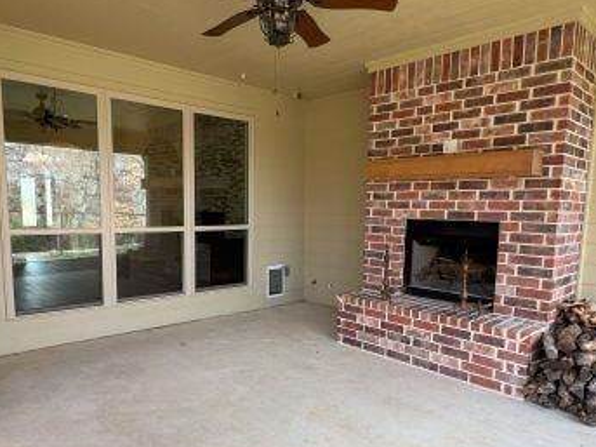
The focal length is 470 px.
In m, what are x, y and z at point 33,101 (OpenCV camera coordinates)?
(-2.21, -0.99, 3.97)

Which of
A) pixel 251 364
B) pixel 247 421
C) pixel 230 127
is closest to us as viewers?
pixel 247 421

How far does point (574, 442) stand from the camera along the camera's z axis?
2.48 meters

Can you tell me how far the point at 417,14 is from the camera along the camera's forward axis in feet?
11.4

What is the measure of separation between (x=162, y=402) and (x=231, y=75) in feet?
11.4

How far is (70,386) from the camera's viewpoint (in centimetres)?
307

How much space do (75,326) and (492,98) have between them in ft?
13.1

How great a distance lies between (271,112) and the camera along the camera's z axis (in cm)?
573

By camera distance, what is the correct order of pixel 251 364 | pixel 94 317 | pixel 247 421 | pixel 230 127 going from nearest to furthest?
pixel 247 421
pixel 251 364
pixel 94 317
pixel 230 127

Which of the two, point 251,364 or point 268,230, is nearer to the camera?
point 251,364

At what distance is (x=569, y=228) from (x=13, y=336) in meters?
4.49

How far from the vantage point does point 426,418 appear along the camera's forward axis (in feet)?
8.98

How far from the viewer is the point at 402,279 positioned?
4.22 m

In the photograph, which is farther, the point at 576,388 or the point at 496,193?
the point at 496,193

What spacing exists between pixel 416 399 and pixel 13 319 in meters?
3.26

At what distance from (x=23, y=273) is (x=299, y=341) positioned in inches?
96.9

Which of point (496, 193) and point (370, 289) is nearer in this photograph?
point (496, 193)

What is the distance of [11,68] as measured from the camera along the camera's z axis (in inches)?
149

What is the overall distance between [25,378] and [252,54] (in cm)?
324

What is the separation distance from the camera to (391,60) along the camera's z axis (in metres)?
4.34

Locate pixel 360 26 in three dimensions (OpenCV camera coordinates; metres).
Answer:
(0.46, -1.44, 3.67)

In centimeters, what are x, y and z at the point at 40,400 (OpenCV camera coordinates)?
(-164, 114, 284)

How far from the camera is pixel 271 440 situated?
2.41 m
